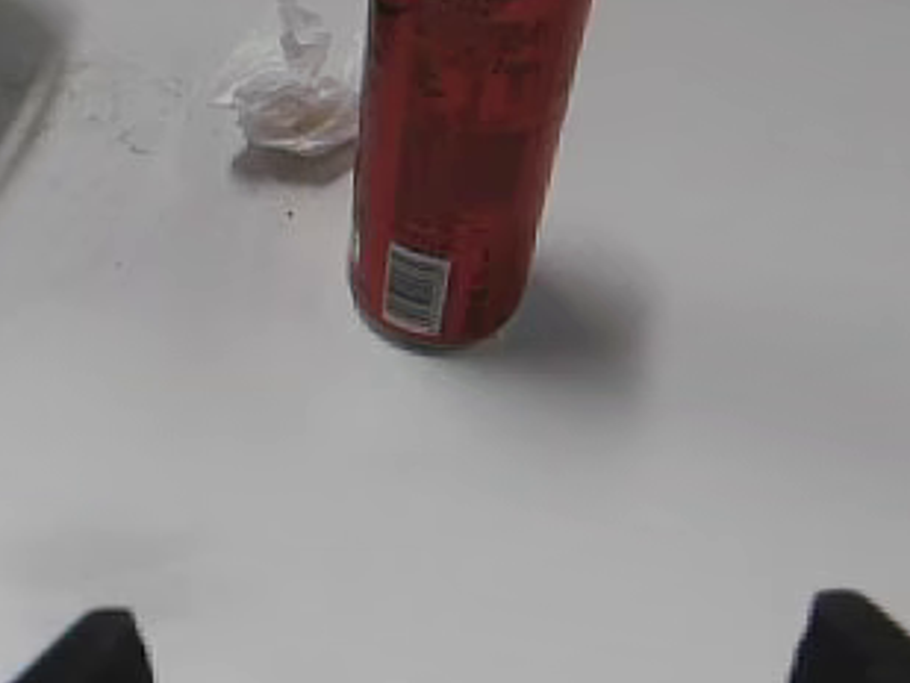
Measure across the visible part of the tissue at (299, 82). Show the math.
Physical span ≈ 4.1 cm
Edge pixels: (249, 139), (332, 47)
Apparent span = √((332 - 249)² + (139 - 47)²) = 124 px
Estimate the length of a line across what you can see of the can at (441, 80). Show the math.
Physical span ≈ 5.2 cm
Edge pixels: (366, 74), (566, 91)
Apparent span = √((566 - 366)² + (91 - 74)²) = 201 px
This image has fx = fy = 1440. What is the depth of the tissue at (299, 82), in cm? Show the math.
Depth = focal length × physical span / apparent span = 1440 × 4.1 / 124 = 47.6 cm
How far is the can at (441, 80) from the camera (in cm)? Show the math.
Depth = focal length × physical span / apparent span = 1440 × 5.2 / 201 = 37.3 cm
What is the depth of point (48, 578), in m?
0.381
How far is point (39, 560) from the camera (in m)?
0.383
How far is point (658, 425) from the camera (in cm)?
43.8
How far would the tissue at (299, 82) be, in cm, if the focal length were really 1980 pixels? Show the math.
Depth = focal length × physical span / apparent span = 1980 × 4.1 / 124 = 65.5 cm
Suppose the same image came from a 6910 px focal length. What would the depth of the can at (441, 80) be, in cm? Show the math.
Depth = focal length × physical span / apparent span = 6910 × 5.2 / 201 = 178.8 cm
